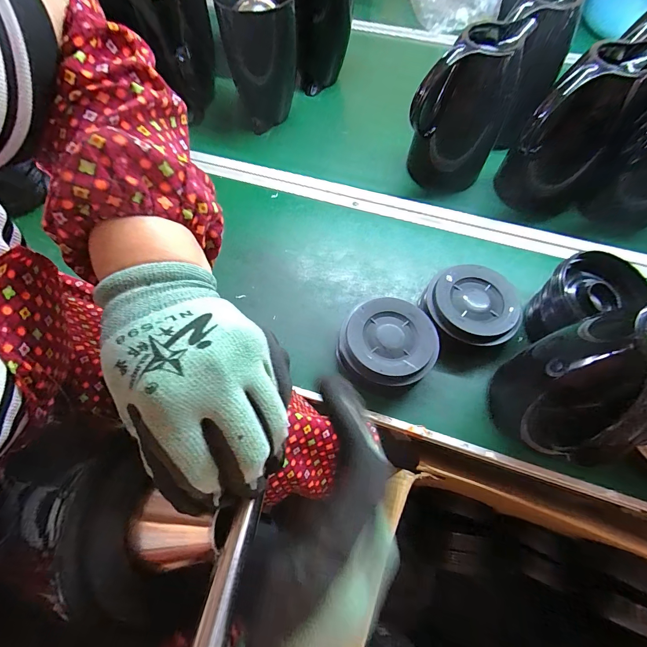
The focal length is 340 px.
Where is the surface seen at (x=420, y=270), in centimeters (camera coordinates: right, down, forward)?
(14.7, -7.9, 53.6)

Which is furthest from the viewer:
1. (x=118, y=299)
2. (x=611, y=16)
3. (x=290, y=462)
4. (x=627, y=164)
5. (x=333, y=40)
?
(x=611, y=16)

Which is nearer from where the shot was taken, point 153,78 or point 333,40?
point 153,78

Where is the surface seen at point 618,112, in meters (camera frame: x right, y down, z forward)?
(0.396, -0.282, 0.490)

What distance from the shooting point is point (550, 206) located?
24.29 inches

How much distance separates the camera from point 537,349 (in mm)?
389

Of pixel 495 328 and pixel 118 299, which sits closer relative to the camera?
pixel 118 299

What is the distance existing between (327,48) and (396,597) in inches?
39.02

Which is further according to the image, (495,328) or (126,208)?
(495,328)

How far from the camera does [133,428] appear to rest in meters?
0.18

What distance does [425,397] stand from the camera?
45.3 cm

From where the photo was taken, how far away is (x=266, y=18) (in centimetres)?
53.8

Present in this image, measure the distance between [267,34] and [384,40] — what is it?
45.0 cm

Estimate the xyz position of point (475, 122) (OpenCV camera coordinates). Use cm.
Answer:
(24.7, -32.6, 58.6)

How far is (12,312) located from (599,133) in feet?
2.33

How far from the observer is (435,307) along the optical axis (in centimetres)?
46.9

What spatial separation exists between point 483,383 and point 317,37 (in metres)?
0.69

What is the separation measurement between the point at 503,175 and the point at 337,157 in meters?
0.29

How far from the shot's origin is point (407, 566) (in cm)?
55.5

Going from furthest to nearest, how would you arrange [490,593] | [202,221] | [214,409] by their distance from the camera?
[490,593]
[202,221]
[214,409]

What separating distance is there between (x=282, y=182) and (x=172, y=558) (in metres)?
0.58

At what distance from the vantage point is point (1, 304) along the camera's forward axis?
192 mm

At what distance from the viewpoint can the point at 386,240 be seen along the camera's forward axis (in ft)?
1.86
